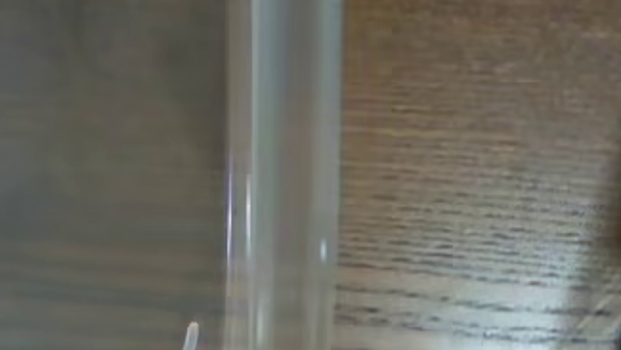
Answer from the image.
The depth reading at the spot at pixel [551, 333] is eighteen centimetres.
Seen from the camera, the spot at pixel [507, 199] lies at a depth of sixteen centimetres.
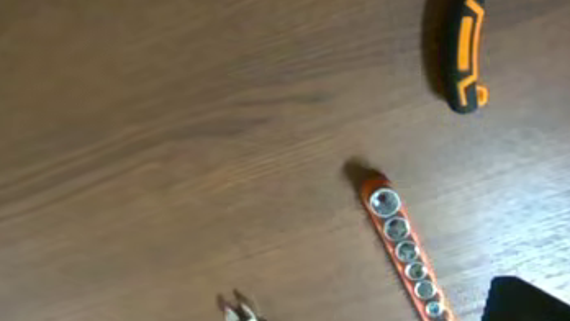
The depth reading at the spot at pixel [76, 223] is thirty-two centimetres.
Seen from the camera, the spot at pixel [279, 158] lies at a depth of thirty-one centimetres.
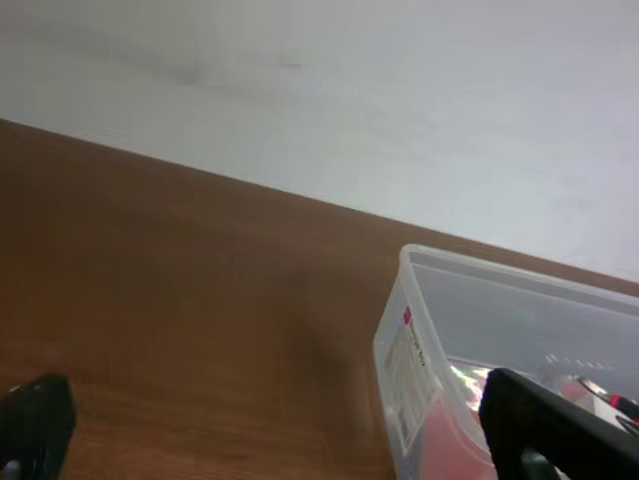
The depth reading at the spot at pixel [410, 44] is fifty-four centimetres.
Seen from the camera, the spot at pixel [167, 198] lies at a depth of fifty-one centimetres.
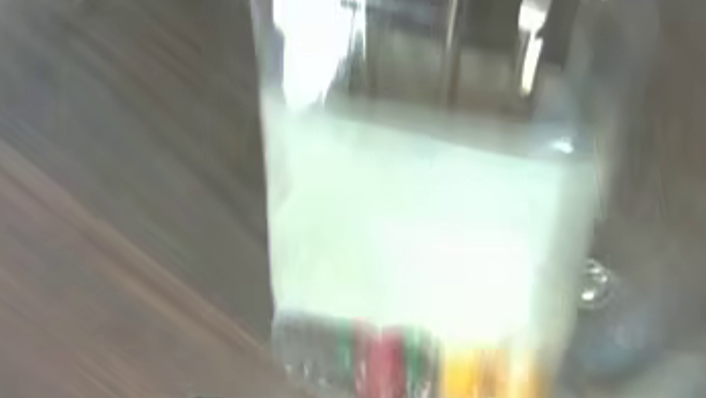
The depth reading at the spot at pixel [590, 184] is sixteen centimetres.
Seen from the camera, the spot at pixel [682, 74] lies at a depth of fifteen centimetres.
